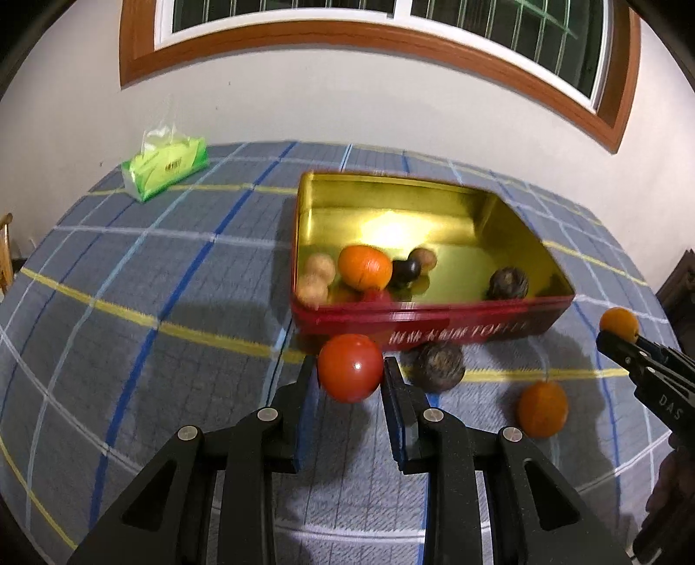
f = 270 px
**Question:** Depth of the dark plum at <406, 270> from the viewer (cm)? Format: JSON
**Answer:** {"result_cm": 20.9}

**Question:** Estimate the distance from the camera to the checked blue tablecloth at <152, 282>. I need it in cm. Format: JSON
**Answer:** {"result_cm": 19.8}

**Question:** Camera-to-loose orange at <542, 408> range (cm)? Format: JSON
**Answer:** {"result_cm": 12.8}

